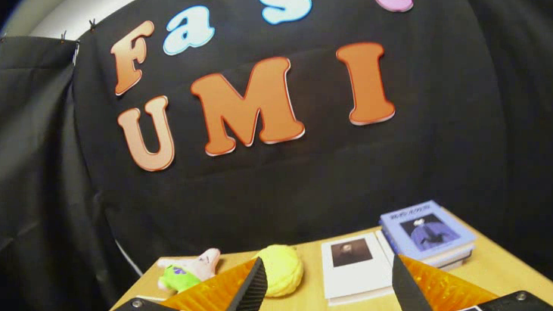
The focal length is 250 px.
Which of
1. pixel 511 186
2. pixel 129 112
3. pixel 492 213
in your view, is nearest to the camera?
pixel 511 186

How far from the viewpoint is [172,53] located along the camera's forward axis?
0.833 m

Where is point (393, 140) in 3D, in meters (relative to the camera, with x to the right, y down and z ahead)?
(0.372, -0.058, 0.735)

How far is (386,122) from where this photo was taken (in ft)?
2.398

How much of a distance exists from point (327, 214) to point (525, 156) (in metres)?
0.778

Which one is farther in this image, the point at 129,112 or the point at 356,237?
the point at 129,112

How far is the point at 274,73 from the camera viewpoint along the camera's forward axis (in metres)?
0.771

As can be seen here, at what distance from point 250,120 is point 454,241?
27.47 inches

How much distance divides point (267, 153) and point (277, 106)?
177 millimetres

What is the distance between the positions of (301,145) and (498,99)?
2.512 ft

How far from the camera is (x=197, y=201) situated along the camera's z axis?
2.940 feet

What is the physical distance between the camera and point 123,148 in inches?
36.68

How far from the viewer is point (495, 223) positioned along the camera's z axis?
2.229ft

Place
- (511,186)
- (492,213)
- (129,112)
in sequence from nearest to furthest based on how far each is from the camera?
(511,186) < (492,213) < (129,112)

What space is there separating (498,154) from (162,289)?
1.230 metres

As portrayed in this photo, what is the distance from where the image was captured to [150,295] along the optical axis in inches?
22.59

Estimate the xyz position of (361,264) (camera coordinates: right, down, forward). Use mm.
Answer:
(184, 292, 500)

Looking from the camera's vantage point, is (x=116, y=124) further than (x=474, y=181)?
Yes

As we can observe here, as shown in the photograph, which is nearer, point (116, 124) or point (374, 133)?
point (374, 133)

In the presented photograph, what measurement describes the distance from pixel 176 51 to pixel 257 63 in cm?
35.0

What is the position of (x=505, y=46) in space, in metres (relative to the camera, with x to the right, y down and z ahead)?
(0.772, -0.463, 0.505)

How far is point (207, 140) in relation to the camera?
2.788 feet

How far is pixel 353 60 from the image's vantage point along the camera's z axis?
72.0cm
